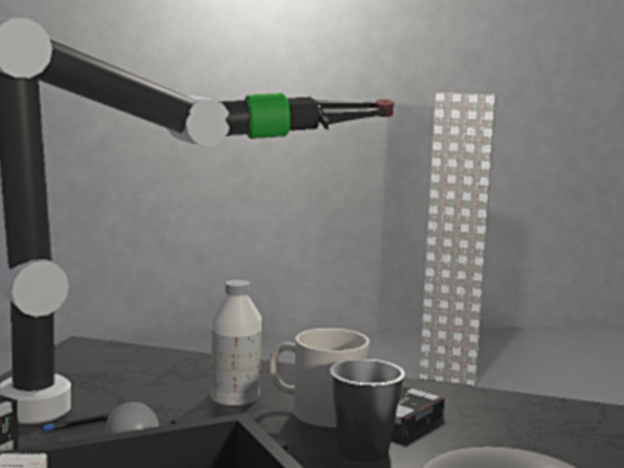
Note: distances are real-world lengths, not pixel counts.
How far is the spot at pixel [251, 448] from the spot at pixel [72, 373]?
Around 445 millimeters

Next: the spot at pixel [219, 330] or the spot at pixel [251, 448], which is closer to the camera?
The spot at pixel [251, 448]

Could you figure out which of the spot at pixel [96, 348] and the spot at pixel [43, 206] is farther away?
The spot at pixel [96, 348]

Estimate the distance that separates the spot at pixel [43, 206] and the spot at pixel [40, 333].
Around 151 millimeters

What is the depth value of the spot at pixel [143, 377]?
Around 1248 millimeters

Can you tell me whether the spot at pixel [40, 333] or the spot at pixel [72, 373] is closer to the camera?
The spot at pixel [40, 333]

